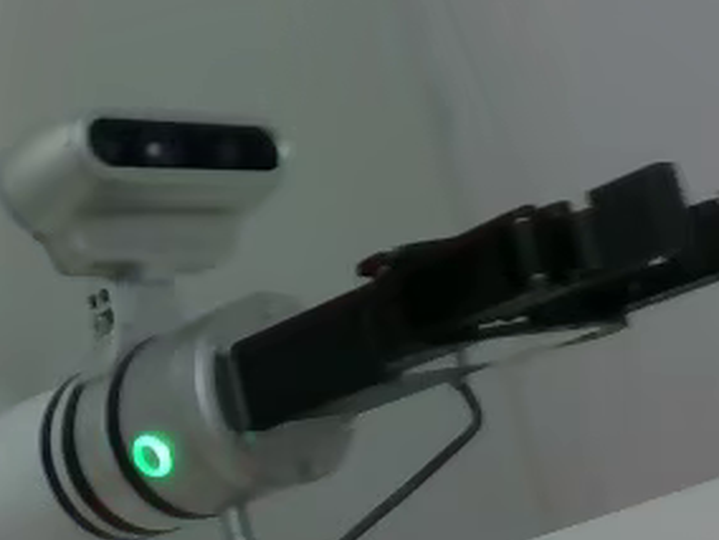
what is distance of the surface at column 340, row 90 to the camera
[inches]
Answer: 38.3 inches or so.
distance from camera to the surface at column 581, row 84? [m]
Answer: About 0.817 metres.
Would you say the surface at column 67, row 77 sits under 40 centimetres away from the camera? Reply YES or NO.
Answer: NO.
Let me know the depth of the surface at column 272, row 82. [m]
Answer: It's about 0.958 metres away.
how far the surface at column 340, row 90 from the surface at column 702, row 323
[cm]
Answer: Roughly 30.4 centimetres.
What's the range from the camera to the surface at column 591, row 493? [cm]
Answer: Looks like 97.8 centimetres.
